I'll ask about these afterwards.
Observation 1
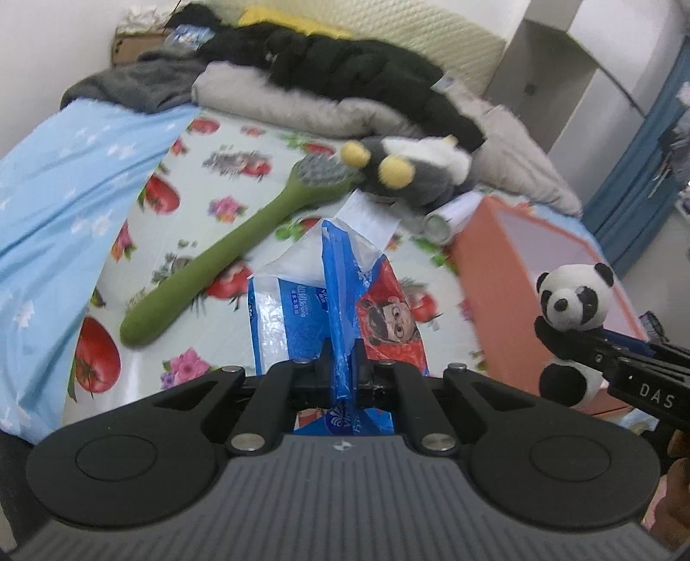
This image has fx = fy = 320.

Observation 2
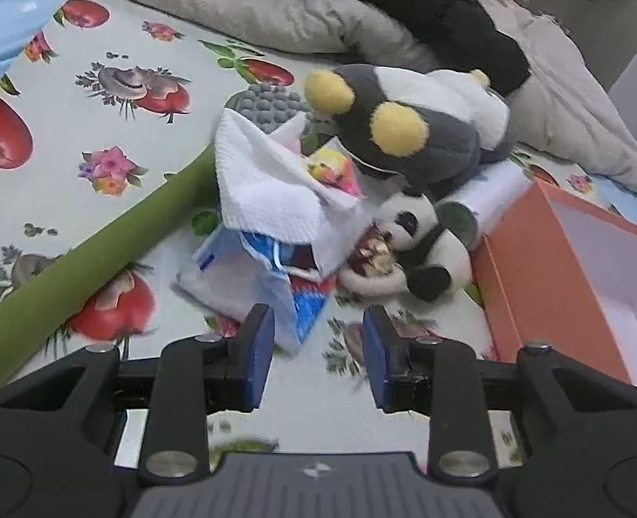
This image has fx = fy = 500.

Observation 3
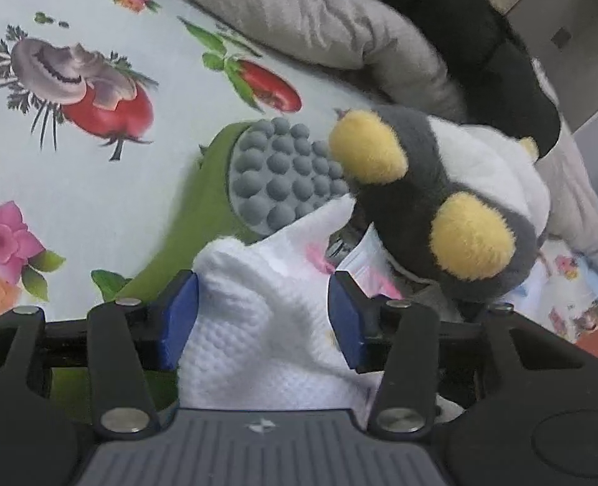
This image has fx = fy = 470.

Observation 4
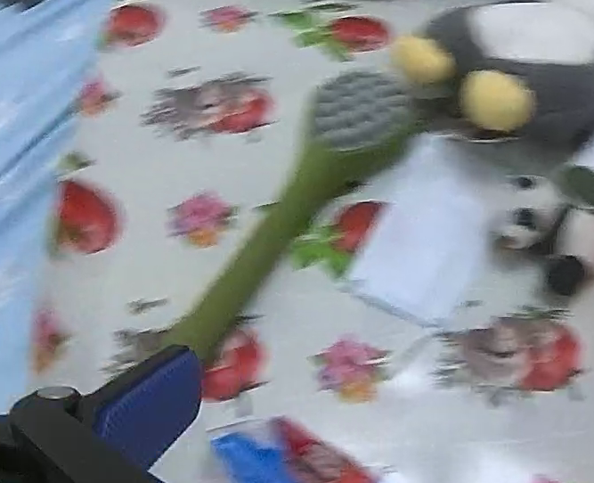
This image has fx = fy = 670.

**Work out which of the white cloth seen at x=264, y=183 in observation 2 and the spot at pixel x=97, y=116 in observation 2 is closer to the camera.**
Pretty sure it's the white cloth seen at x=264, y=183 in observation 2.

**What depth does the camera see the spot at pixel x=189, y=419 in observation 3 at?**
6.4 cm from the camera.

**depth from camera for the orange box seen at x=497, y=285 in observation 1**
Its depth is about 41.4 cm.

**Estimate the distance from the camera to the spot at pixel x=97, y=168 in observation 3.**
Looks like 23.7 cm.

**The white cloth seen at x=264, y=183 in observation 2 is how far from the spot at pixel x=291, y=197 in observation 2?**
Close to 2.2 cm.

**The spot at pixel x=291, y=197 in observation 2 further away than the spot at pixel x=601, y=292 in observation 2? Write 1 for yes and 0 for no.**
0

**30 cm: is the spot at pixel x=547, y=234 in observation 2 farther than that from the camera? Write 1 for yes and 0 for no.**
1

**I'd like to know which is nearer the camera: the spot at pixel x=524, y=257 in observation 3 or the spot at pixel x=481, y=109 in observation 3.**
The spot at pixel x=524, y=257 in observation 3 is closest.

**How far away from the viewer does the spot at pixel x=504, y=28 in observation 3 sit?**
48.6 cm, roughly.

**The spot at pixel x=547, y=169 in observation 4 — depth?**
About 60.2 cm.

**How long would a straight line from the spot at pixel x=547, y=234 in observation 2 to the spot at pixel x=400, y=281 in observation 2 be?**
Roughly 14.7 cm.

